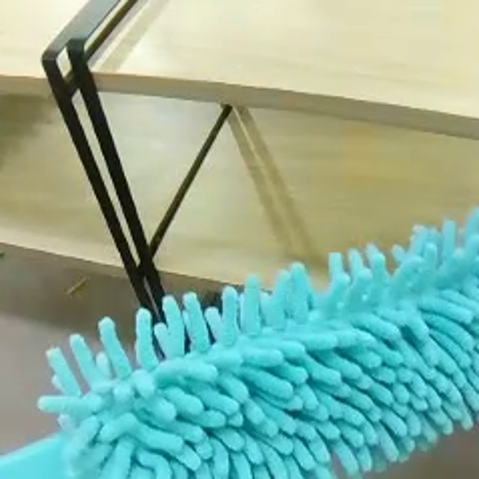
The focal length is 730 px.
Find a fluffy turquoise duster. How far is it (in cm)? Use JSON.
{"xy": [291, 387], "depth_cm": 31.4}
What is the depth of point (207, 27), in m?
0.39
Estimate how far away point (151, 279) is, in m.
0.54
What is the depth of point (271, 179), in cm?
57.4
